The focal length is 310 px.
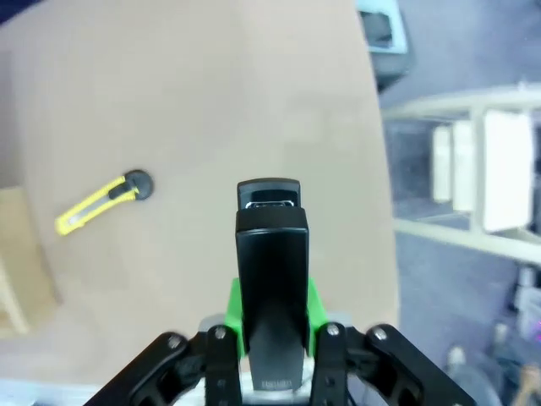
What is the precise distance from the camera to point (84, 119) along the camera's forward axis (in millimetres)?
315

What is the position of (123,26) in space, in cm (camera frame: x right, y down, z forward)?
(-18.1, -22.4, 29.8)

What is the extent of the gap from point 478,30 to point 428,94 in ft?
1.974

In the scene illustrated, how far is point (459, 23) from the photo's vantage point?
3.862 feet

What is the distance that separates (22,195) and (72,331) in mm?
211

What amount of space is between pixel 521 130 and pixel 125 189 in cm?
90.8

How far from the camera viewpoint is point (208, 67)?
0.320 metres

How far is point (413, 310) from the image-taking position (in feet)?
4.707

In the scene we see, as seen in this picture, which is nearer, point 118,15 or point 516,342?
point 118,15

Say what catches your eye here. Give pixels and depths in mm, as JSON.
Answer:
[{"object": "stapler", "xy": [270, 246], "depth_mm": 109}]

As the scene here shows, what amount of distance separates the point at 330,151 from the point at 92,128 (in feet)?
0.948

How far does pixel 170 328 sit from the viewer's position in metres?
0.374

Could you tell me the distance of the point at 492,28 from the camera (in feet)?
3.923

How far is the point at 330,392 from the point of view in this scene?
3.03 inches

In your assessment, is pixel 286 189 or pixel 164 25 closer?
pixel 286 189

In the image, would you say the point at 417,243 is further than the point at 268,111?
Yes

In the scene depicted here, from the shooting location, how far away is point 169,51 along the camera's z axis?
0.311 metres

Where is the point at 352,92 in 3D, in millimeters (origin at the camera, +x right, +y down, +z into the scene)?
(97, -141, 342)
